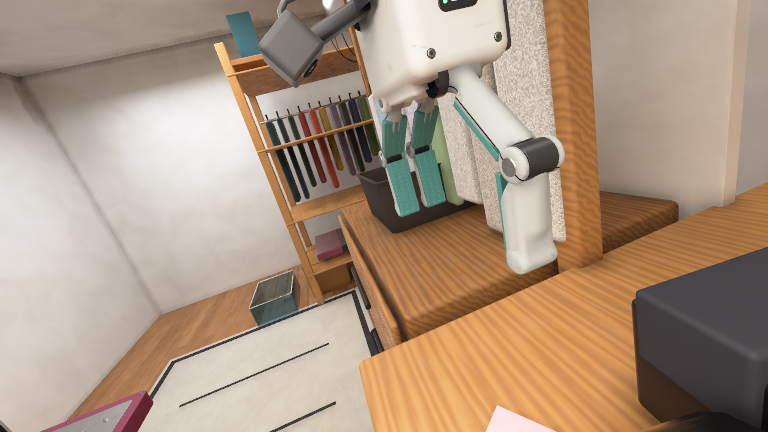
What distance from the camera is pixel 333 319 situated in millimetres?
2395

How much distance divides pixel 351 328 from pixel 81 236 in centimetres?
287.5

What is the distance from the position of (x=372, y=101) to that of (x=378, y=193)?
0.696 metres

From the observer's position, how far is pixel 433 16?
0.394 feet

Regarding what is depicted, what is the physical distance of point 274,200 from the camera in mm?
3580

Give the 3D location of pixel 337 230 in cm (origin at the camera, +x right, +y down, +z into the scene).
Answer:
(-53.1, 16.5, 325.4)

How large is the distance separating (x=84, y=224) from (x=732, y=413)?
4.244 m

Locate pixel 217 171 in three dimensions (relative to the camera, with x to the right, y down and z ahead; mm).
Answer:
(-1955, -522, 3348)

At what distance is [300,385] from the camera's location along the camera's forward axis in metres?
1.814

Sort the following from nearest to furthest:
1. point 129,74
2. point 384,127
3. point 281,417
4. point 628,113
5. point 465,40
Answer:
1. point 465,40
2. point 384,127
3. point 628,113
4. point 281,417
5. point 129,74

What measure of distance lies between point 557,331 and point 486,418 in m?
0.166

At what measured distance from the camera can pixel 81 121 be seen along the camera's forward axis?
2933 mm

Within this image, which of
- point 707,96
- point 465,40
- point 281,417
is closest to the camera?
point 465,40

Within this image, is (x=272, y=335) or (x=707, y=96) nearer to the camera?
(x=707, y=96)

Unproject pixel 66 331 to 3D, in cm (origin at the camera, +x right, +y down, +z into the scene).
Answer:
(-263.2, 95.8, 236.5)

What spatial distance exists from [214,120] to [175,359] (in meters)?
2.450

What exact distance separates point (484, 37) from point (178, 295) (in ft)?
14.452

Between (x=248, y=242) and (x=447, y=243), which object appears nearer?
(x=447, y=243)

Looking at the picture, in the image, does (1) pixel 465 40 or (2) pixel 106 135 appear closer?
(1) pixel 465 40

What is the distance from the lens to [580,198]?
18.72 inches

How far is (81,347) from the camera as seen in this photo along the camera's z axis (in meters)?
2.440

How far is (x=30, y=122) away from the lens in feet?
8.846

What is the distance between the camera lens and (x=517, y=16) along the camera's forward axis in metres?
0.449
